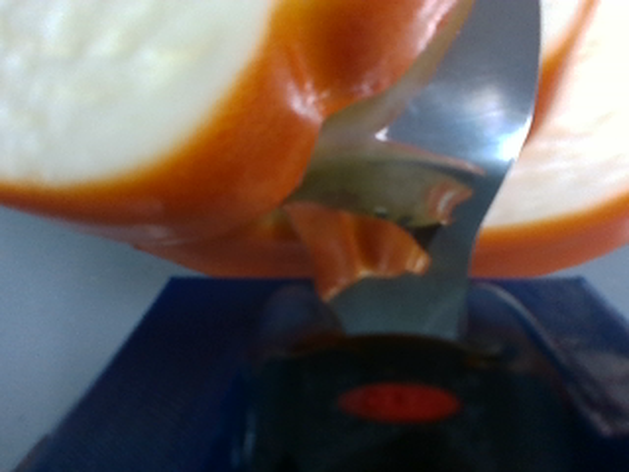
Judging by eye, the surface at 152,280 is 14.1 cm from the camera.
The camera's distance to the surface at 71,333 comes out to 13.8 cm.
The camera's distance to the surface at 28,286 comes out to 14.3 cm.
